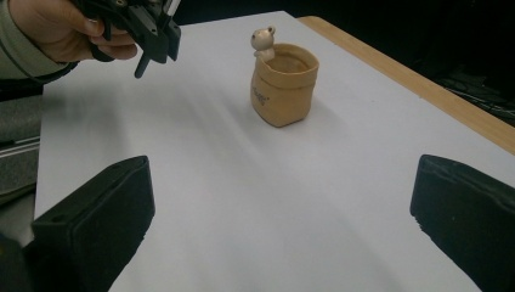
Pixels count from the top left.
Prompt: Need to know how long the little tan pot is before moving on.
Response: 0.107 m

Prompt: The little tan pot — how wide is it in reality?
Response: 0.075 m

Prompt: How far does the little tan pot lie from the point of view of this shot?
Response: 0.286 m

